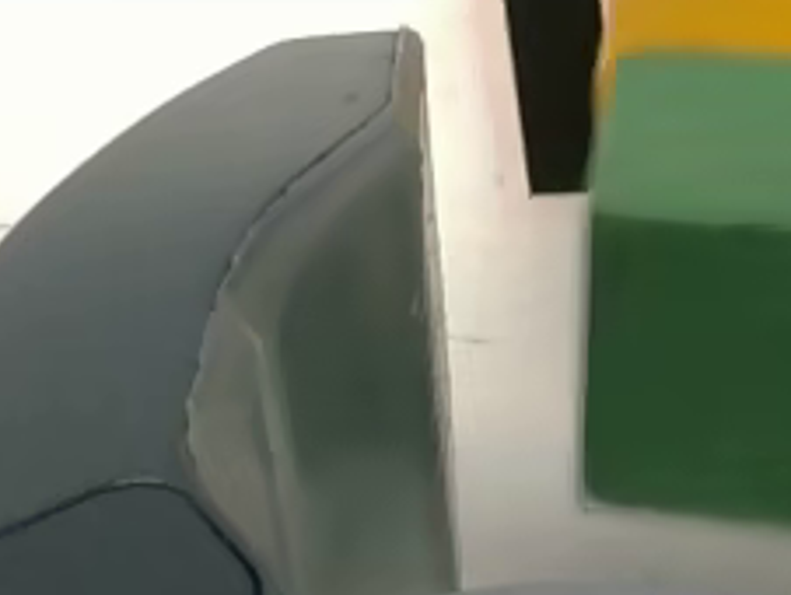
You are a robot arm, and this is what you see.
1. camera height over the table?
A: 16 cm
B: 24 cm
B
